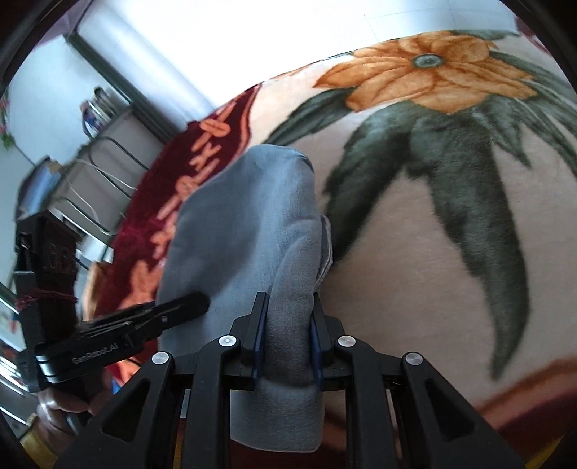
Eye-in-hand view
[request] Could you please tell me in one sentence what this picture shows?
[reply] A black gripper holds a folded grey cloth over a soft blanket with a floral pattern, with a cluttered area blurred in the background at the left.
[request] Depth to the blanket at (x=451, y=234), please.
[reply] About 128 millimeters
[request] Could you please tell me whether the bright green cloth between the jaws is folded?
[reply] It's folded, but grey, not green.
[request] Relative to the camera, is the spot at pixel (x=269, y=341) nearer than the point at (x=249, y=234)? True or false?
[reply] True
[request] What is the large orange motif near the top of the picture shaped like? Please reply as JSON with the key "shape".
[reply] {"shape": "flower"}
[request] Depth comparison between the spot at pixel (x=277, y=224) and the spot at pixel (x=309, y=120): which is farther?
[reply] The spot at pixel (x=309, y=120)
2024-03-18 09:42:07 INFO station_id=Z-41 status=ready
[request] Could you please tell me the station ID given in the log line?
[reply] Z-41
